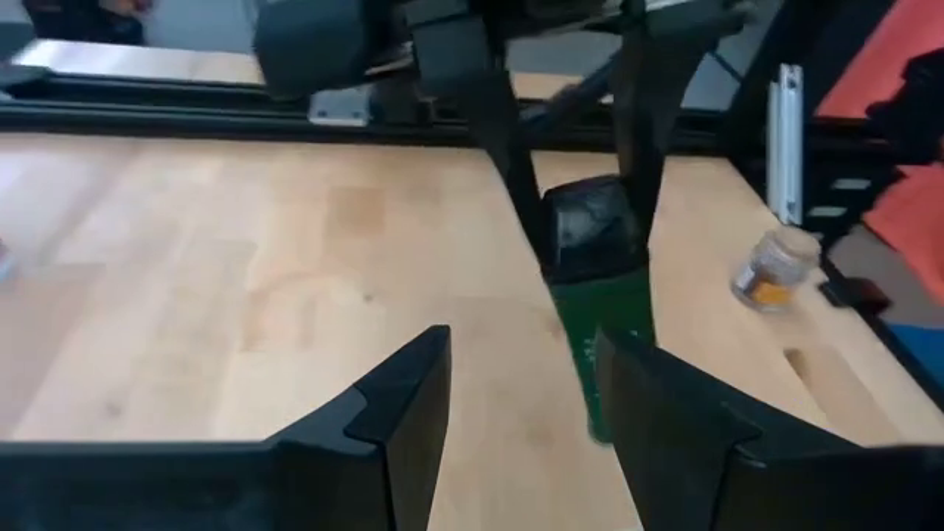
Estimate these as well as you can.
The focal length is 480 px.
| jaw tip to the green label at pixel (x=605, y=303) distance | 1.6 in |
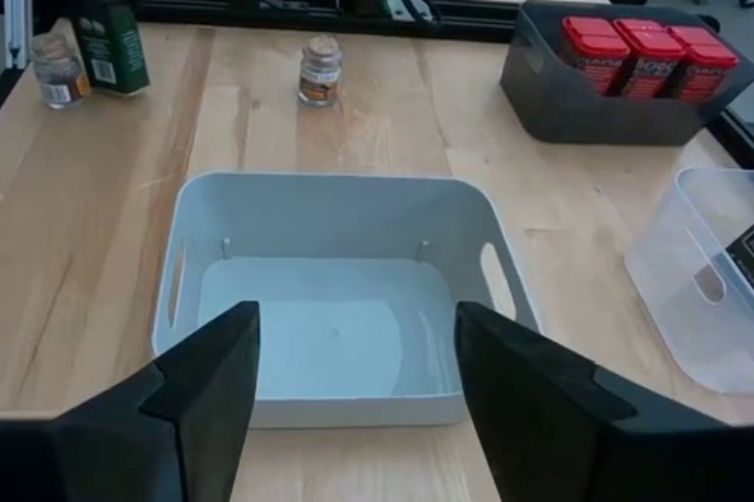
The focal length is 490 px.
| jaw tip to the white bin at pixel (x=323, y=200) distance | 8.8 in |
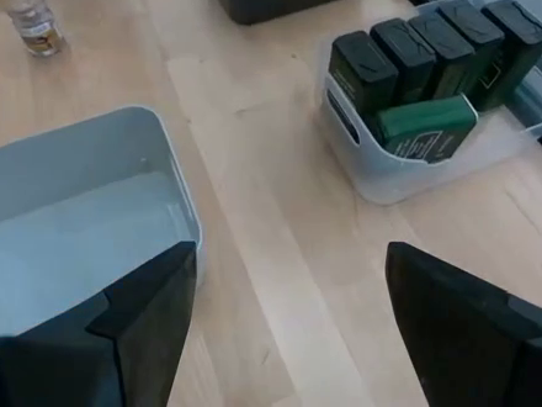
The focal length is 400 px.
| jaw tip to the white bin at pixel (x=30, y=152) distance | 10.2 in |
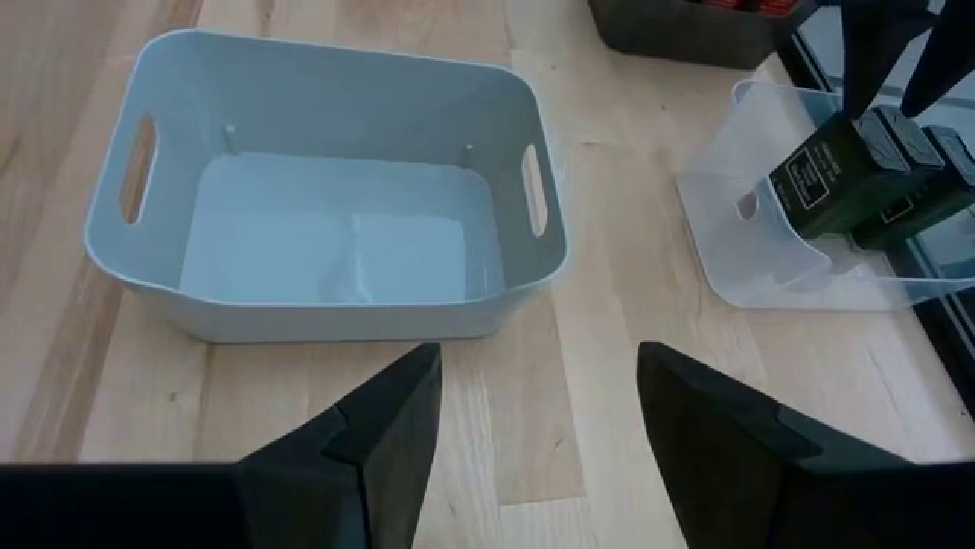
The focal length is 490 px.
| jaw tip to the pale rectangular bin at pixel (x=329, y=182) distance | 9.5 in |
